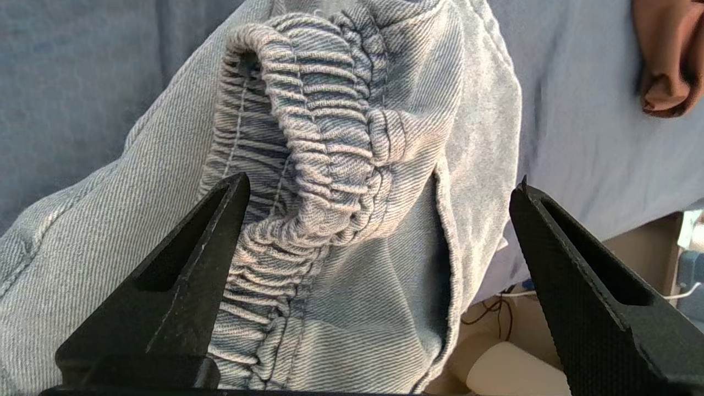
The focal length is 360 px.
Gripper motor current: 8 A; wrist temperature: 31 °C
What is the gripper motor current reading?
The gripper motor current is 8 A.
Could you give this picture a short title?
Gripper Above Rumpled Denim
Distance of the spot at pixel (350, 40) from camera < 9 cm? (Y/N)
N
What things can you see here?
Denim garment, blue-grey fabric surface, brown cloth, cables, black gripper fingers
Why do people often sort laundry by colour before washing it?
They sort it so that dye from dark clothes doesn't stain lighter ones.
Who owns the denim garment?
I can't tell from the photo who owns it.
